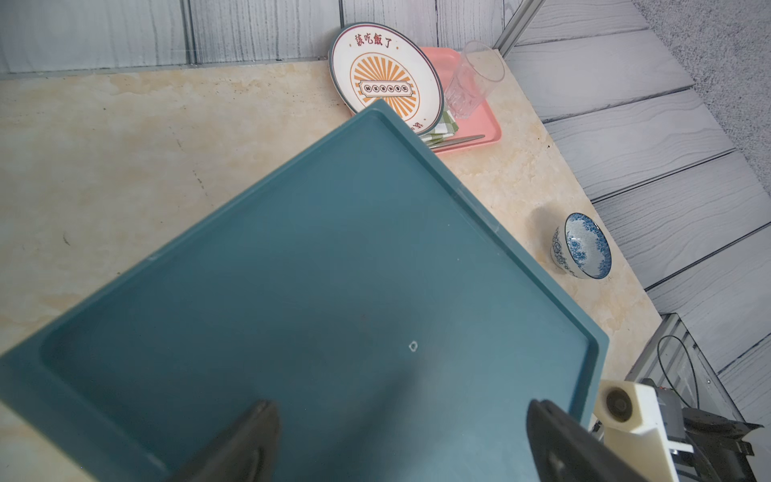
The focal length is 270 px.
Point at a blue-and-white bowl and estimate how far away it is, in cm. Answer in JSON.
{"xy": [579, 243], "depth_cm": 51.5}
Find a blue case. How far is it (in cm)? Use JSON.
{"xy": [351, 298], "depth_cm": 12.3}
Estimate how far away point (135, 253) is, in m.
0.273
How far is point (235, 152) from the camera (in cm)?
34.1
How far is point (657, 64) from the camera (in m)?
0.502
